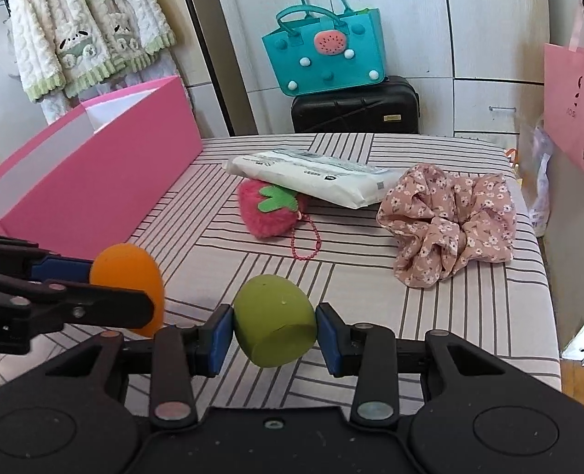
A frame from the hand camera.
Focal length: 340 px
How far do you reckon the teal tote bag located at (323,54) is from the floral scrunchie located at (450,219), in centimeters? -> I'd say 71.9 cm.
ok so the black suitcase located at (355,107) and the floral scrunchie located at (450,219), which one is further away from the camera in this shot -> The black suitcase is more distant.
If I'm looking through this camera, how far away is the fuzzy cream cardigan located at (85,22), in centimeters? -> Roughly 74.6 cm.
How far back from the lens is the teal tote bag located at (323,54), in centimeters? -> Estimated at 76.9 cm.
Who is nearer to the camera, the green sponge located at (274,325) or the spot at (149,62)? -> That would be the green sponge located at (274,325).
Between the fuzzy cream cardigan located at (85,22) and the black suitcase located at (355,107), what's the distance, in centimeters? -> Estimated: 84.4 cm.
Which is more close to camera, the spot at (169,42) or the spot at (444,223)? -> That's the spot at (444,223).
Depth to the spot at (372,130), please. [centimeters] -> It's roughly 84.8 cm from the lens.
